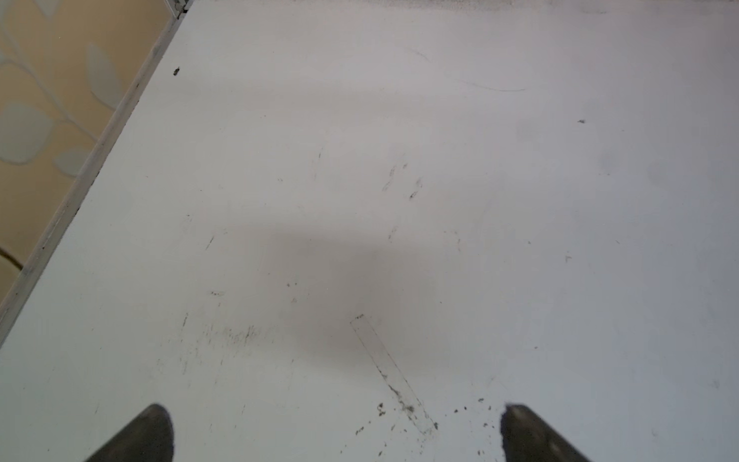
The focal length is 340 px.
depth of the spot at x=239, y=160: 31.9 centimetres.
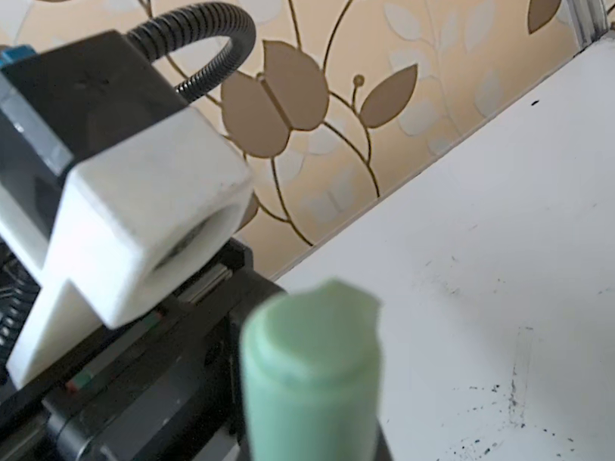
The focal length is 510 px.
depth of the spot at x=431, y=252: 60.1 centimetres.
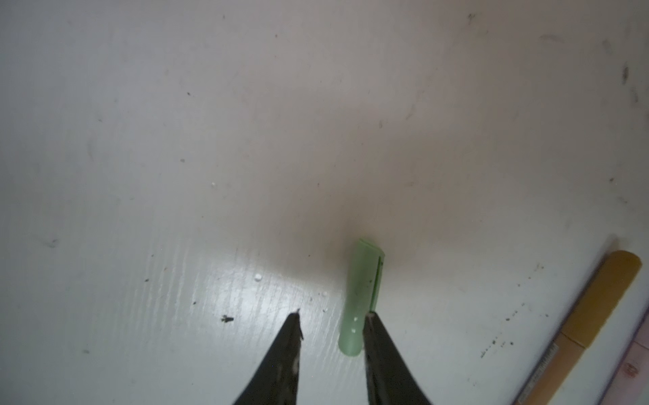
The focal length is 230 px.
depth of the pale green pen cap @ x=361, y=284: 12.5 centimetres.
